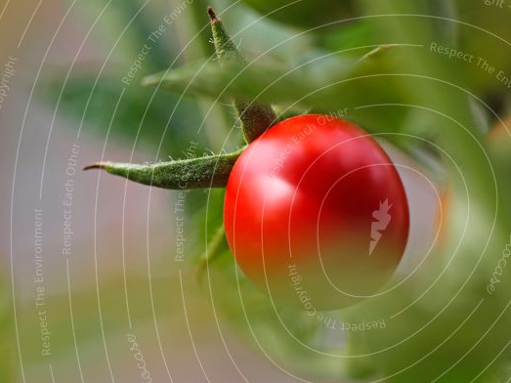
[request] Edge to edge, how wide is the ripe cherry tomato @ (317, 212) in cm? Tell me briefly.
[reply] That'd be about 2.6 centimetres.
[request] How far is it from the ripe cherry tomato @ (317, 212) over to the tomato calyx @ (202, 163) in cm? Tell me briefly.
[reply] That's roughly 1.6 centimetres.
